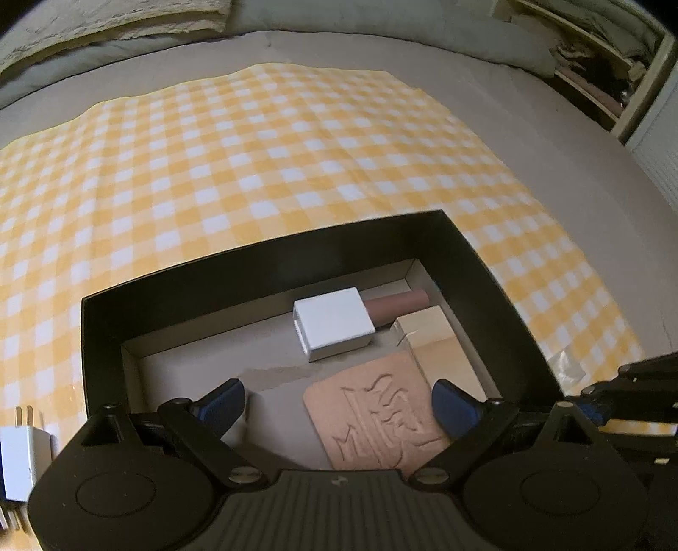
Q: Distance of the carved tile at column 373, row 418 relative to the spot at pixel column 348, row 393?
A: 19 millimeters
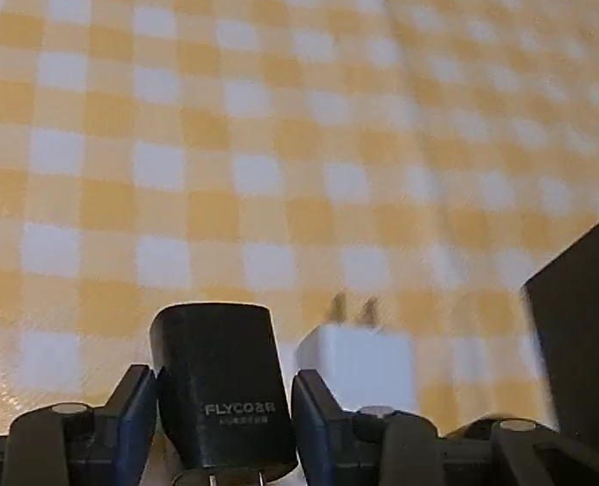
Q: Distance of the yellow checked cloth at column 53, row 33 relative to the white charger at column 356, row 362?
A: 183 millimeters
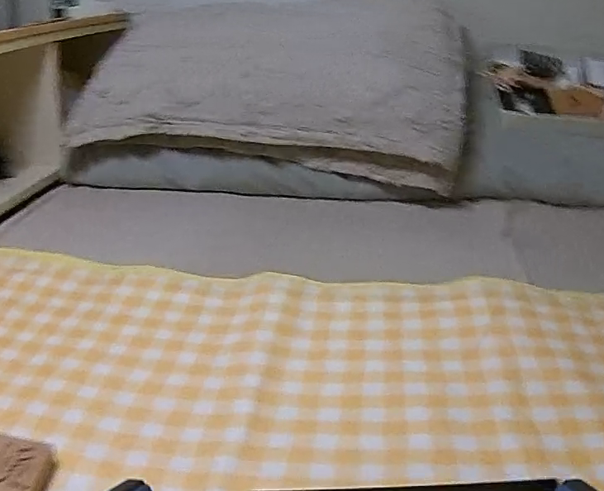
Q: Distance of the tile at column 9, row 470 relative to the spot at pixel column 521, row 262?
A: 708 millimeters
